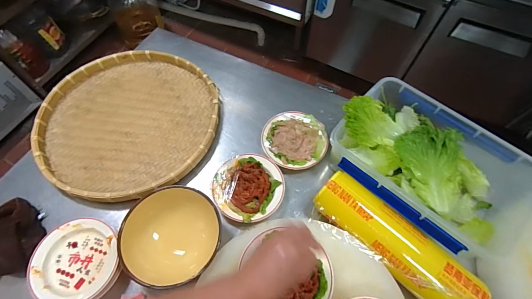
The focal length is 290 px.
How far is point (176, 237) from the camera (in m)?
0.525
